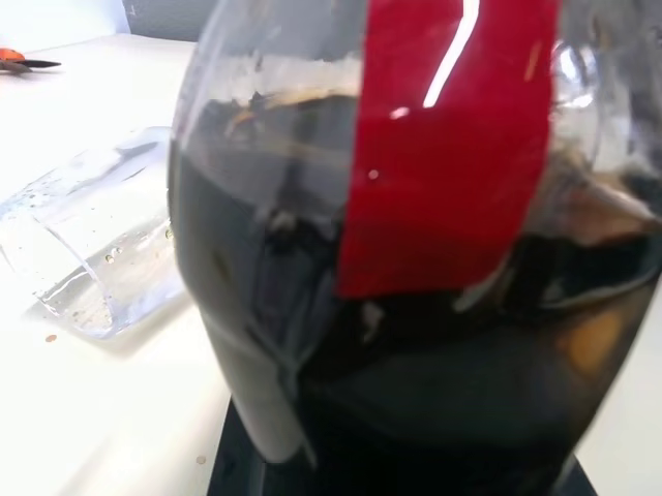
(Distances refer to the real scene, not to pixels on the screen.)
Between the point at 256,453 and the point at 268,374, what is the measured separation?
0.090 feet

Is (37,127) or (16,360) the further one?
(37,127)

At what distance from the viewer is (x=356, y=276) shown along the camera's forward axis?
103 millimetres

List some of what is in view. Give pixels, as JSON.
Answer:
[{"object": "upright bottle", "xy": [413, 269]}]

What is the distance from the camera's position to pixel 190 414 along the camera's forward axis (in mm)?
147

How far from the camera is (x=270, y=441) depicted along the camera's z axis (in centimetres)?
9.7

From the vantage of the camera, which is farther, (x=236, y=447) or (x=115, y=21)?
(x=115, y=21)

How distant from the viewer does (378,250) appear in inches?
4.16

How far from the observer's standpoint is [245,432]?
8.7 centimetres

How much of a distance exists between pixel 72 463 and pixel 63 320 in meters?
0.07

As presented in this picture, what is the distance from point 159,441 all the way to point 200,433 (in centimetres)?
1.3

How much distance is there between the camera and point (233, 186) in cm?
11.9

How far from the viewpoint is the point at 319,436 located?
0.09m

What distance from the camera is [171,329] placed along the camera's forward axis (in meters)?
0.18

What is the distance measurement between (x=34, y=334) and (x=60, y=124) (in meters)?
0.30

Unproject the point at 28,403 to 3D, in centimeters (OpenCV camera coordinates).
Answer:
(-11.3, 5.9, 14.9)

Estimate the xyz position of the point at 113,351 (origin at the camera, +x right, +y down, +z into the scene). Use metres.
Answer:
(-0.092, 0.044, 0.169)

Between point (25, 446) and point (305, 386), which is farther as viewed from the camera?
point (25, 446)
